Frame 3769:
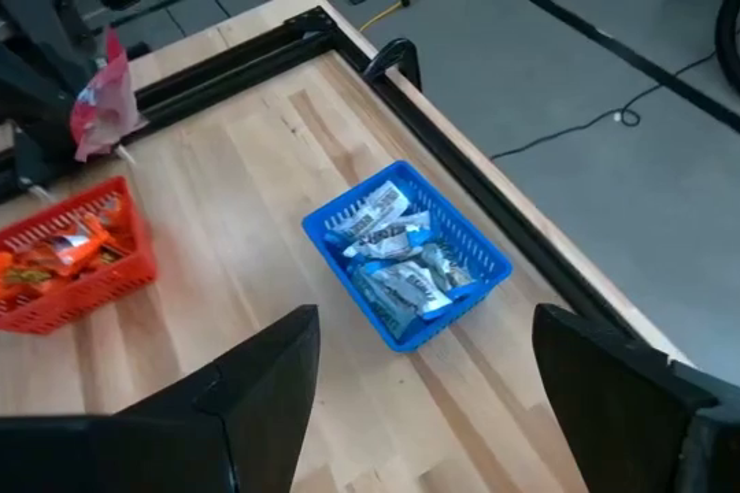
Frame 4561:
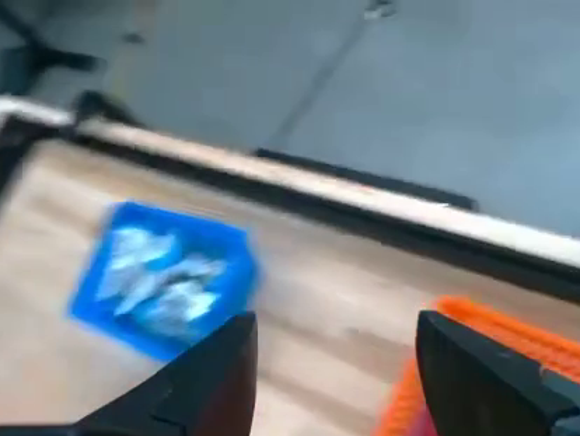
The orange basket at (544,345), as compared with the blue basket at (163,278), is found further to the right in the image.
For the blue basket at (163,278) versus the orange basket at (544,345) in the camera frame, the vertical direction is up.
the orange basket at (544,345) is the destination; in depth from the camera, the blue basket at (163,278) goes closer
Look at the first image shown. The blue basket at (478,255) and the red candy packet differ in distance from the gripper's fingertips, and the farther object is the blue basket.
